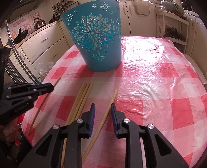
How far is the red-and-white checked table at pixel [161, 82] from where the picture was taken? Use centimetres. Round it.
13 cm
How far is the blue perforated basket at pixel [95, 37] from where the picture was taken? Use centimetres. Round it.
12 cm
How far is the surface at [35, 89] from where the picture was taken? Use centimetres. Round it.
11 cm
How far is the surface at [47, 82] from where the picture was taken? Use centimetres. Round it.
23 cm
